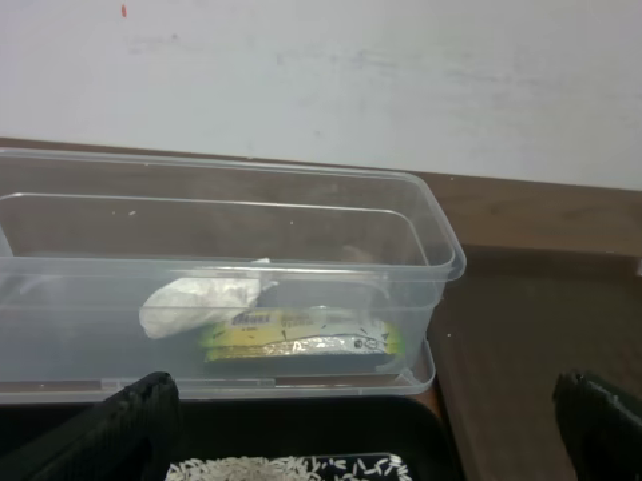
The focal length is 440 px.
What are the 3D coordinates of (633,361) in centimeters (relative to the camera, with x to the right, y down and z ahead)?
(25.1, 9.8, 32.3)

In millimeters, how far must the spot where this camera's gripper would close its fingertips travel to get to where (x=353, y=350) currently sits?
195

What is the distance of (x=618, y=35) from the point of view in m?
0.514

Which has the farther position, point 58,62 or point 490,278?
point 58,62

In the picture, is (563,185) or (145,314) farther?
(563,185)

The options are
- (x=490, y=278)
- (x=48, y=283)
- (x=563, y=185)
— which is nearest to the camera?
(x=48, y=283)

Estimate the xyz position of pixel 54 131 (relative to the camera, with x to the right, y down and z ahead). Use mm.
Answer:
(-342, -141, 594)

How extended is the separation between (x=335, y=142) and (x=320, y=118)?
38mm

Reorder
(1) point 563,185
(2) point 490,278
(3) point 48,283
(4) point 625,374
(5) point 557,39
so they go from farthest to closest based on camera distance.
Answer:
1. (1) point 563,185
2. (5) point 557,39
3. (2) point 490,278
4. (4) point 625,374
5. (3) point 48,283

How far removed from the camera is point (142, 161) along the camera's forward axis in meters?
0.336

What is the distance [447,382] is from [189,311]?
178 mm

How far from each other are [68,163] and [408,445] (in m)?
0.304

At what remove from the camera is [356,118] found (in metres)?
0.577

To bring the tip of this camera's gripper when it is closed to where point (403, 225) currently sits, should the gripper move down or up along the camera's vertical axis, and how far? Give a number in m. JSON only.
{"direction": "up", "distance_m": 0.046}

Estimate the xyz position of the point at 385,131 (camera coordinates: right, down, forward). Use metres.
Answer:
(0.089, -0.148, 0.586)

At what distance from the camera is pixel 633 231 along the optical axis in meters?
0.515

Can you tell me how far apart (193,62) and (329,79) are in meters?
0.167

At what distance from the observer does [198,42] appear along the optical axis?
533mm

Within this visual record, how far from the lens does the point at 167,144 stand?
0.601m

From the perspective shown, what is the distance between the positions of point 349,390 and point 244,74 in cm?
42.1

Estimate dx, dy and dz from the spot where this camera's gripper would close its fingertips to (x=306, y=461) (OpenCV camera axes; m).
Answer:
(-0.016, 0.091, 0.151)

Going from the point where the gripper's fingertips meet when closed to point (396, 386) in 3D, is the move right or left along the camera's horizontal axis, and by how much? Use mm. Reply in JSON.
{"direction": "right", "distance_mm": 43}

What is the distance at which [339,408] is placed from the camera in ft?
0.896

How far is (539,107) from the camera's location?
564 millimetres

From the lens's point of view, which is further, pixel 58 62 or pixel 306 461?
pixel 58 62

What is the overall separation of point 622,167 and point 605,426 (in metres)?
0.691

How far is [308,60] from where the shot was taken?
1.776 feet
